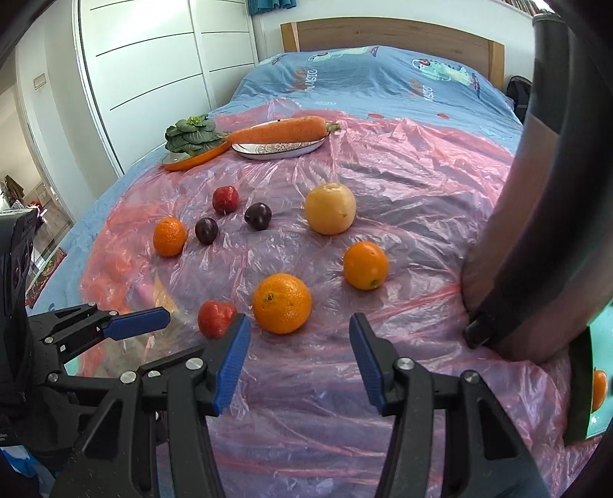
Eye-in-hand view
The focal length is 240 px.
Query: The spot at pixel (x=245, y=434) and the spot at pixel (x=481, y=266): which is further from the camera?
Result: spot at pixel (x=481, y=266)
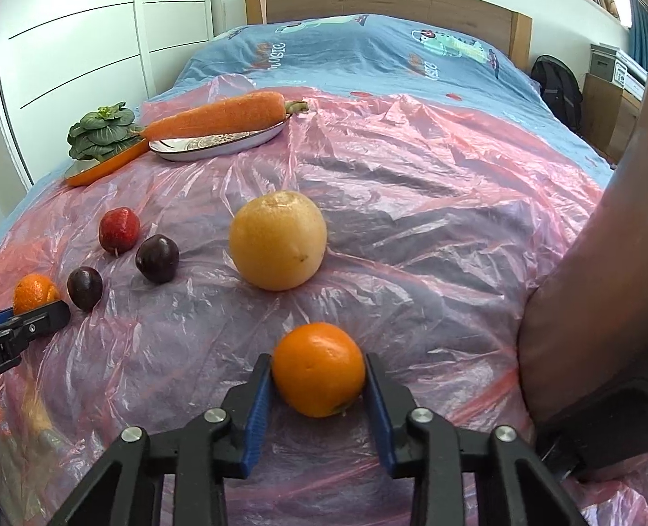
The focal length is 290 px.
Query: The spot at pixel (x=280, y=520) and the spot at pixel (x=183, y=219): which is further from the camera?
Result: spot at pixel (x=183, y=219)
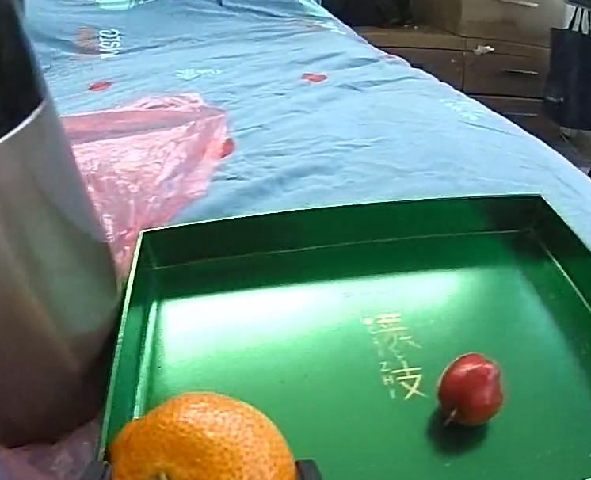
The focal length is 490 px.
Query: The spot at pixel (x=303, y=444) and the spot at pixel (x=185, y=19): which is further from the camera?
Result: spot at pixel (x=185, y=19)
